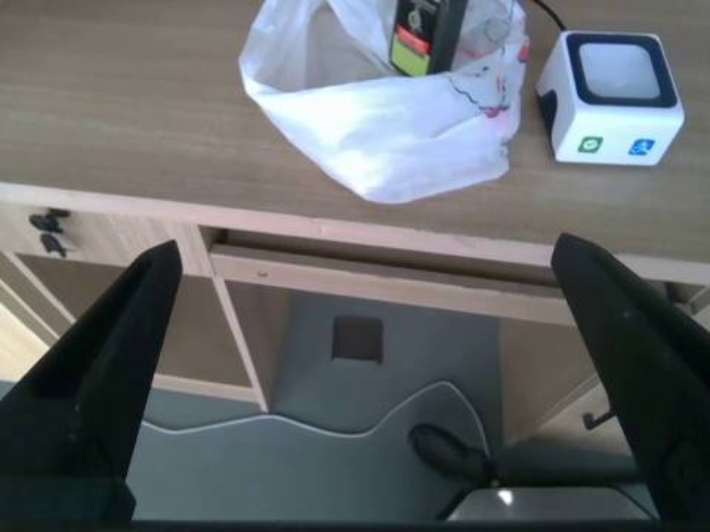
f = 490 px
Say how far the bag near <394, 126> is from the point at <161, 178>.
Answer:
around 211 millimeters
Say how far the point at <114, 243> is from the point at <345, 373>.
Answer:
around 672 millimeters
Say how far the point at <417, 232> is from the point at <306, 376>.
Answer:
around 722 millimeters
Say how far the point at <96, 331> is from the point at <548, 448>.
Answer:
around 1082 millimeters
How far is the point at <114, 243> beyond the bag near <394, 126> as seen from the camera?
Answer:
around 124 millimeters
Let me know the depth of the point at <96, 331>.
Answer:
around 92 millimeters
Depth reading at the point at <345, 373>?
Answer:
around 1078 millimeters
